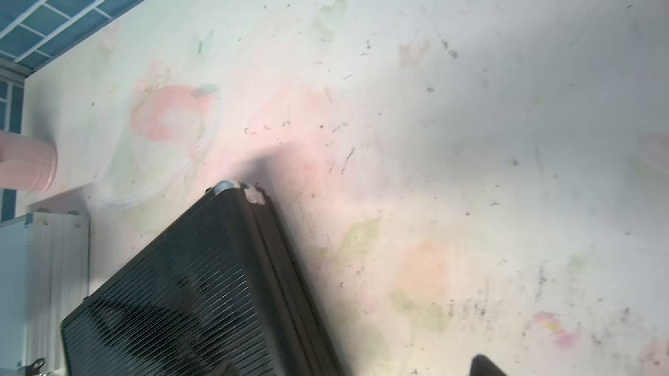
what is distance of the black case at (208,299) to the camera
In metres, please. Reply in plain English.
The depth of the black case at (208,299) is 0.229 m.

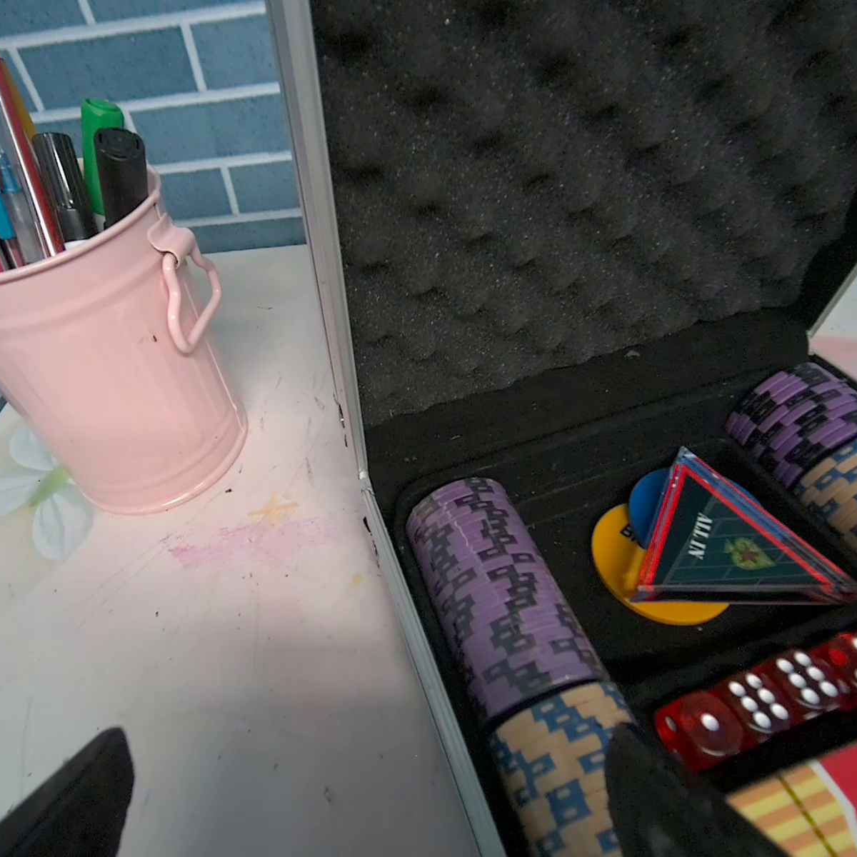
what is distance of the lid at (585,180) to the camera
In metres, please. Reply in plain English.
The depth of the lid at (585,180) is 0.142 m.

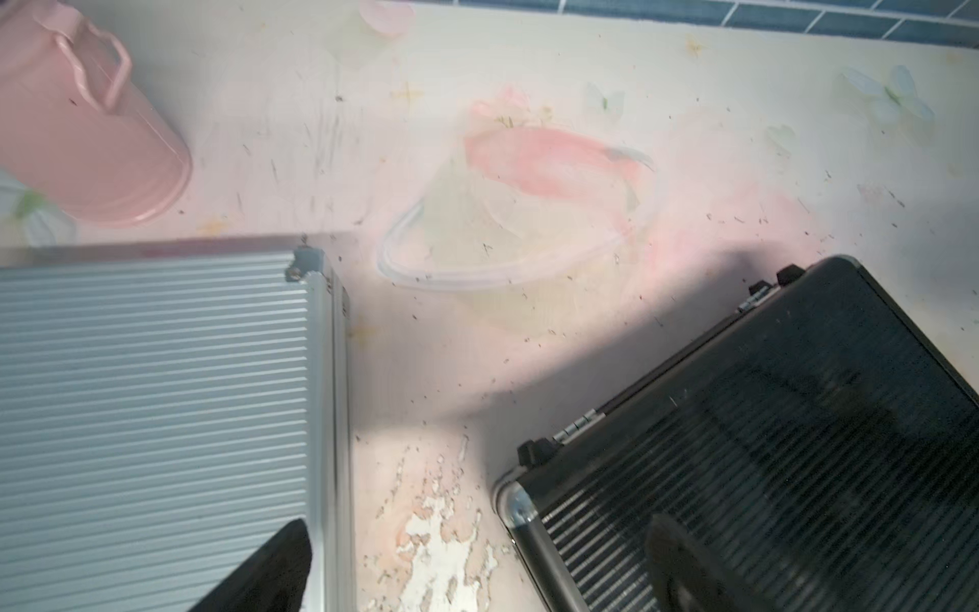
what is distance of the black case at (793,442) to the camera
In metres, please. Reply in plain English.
The depth of the black case at (793,442) is 0.198 m.

